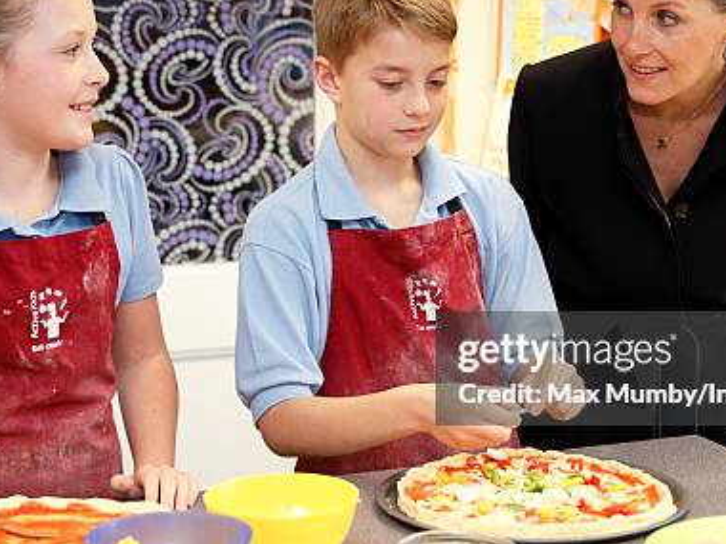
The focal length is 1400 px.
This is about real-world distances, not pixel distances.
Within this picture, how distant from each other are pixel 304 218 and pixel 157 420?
0.36 meters

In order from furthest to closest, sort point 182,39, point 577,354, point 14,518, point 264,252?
point 182,39
point 577,354
point 264,252
point 14,518

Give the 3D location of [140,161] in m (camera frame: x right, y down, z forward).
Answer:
(-0.55, -0.27, 3.43)

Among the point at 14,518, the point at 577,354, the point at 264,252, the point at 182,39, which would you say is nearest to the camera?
the point at 14,518

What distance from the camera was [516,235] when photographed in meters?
2.13

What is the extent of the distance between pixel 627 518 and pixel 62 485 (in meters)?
0.75

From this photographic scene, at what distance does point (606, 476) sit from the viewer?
1795mm

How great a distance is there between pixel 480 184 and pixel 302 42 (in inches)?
60.1

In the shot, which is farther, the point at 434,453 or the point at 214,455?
the point at 214,455

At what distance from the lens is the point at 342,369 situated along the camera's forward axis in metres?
2.00

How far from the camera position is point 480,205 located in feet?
6.91

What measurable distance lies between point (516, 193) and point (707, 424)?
1.63 ft

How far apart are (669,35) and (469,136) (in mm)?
1456

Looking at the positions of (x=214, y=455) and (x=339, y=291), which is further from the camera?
(x=214, y=455)

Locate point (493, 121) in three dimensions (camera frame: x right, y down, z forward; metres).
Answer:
(0.33, -0.39, 3.59)

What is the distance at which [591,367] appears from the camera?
249 cm

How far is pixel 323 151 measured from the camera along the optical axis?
2036 millimetres

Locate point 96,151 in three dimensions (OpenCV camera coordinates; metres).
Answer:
(-0.38, -0.17, 1.99)

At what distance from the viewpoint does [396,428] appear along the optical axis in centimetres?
183

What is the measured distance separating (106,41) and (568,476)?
77.8 inches

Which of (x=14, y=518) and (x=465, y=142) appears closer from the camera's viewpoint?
(x=14, y=518)

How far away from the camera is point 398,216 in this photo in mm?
2045

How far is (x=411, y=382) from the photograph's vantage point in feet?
6.64
